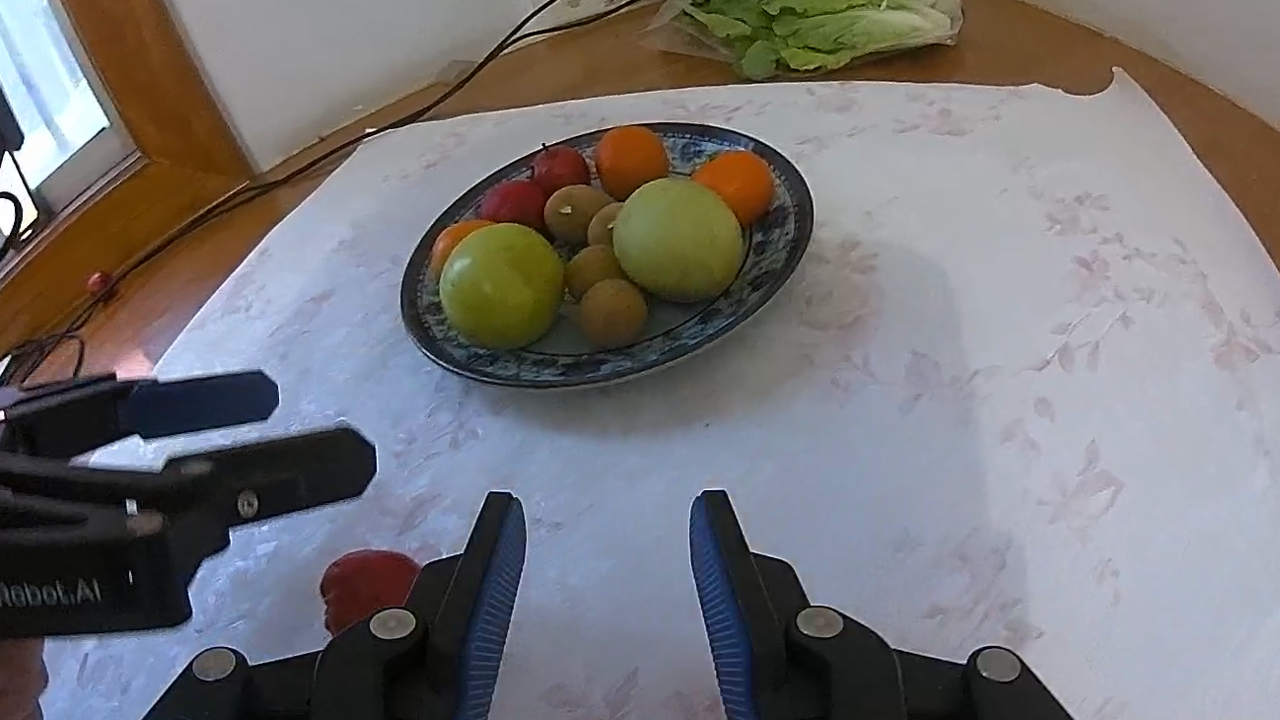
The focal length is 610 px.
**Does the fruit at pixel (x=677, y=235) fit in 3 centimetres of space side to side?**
No

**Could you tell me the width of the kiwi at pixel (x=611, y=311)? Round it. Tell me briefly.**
Roughly 2 centimetres.

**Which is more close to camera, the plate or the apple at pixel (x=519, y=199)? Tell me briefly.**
That would be the plate.

